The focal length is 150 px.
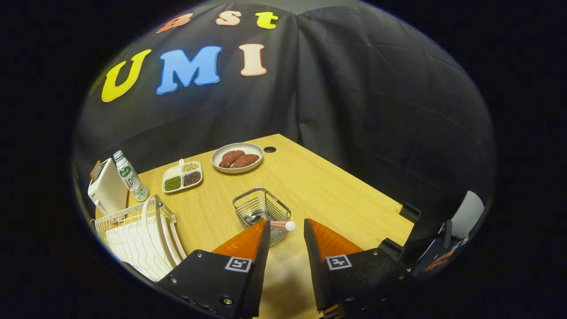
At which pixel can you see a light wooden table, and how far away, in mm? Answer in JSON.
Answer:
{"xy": [336, 195], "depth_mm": 353}

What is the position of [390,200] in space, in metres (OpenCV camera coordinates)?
(0.283, 0.110, 0.312)

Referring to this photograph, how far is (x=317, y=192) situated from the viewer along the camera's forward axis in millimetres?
369

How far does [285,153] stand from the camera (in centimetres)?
56.6

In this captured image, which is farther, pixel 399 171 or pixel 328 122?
pixel 328 122

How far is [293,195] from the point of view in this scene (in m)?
0.359

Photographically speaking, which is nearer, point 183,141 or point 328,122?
point 183,141

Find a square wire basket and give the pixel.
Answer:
(261,212)

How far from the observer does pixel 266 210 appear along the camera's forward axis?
293 millimetres

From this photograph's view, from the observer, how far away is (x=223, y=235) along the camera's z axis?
249mm

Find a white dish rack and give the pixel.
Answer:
[141,235]

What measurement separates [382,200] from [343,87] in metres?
0.758

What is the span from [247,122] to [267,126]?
0.482 feet

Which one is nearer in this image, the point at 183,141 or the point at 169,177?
the point at 169,177

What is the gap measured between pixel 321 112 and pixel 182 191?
0.922m

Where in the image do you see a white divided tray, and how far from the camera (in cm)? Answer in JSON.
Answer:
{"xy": [182, 177], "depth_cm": 39.8}

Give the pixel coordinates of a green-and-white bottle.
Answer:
(130, 177)

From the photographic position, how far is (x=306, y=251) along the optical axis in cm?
22.0

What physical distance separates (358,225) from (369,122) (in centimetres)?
66.4

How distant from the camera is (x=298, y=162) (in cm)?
50.1

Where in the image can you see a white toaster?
[106, 188]

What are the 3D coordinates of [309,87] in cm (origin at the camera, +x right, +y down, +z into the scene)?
(15.3, -62.1, 86.5)

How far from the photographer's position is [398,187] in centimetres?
63.8
